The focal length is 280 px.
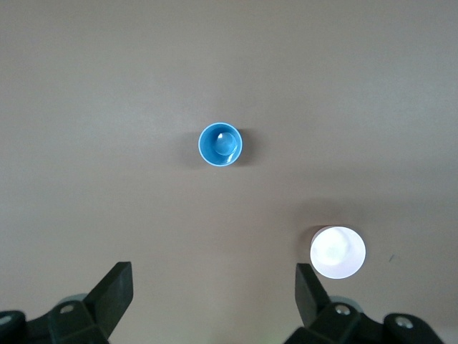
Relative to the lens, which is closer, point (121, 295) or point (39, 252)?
point (121, 295)

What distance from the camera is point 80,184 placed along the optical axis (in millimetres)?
651

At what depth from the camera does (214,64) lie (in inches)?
23.60

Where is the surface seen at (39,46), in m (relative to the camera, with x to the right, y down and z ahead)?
(-0.429, -0.285, 0.613)

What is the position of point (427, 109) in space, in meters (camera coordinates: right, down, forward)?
(0.421, -0.141, 0.589)

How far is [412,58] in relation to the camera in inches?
22.72

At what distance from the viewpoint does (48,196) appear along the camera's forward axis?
2.161ft

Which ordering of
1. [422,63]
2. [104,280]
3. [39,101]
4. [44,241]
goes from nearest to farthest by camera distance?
[104,280], [422,63], [39,101], [44,241]

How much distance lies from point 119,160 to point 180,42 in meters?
0.295

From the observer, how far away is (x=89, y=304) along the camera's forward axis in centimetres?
11.4

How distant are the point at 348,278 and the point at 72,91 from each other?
2.511 feet

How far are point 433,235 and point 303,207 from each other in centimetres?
30.0

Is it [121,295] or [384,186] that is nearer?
[121,295]

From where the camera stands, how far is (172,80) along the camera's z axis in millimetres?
608

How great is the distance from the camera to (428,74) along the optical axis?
58.0 cm

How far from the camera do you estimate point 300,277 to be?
0.141 m

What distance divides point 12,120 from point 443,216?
1.009m
